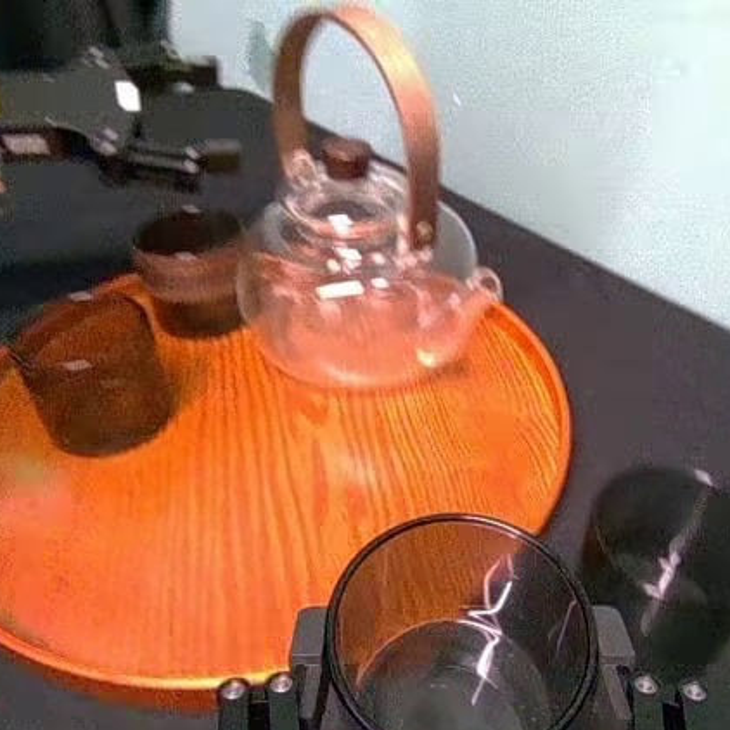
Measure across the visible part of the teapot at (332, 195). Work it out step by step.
Actual span: about 18.8 cm
Edge pixels: (278, 49), (403, 383)
Span in pixels = sqrt((403 - 278)^2 + (383 - 49)^2) = 357 px
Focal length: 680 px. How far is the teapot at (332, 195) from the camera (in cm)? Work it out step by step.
Depth = focal length * actual span / span in pixels = 680 * 18.8 / 357 = 35.8 cm
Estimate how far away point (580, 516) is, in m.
0.333
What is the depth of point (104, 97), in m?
0.383
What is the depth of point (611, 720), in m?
0.156
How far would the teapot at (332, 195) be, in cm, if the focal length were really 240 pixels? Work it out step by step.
Depth = focal length * actual span / span in pixels = 240 * 18.8 / 357 = 12.6 cm
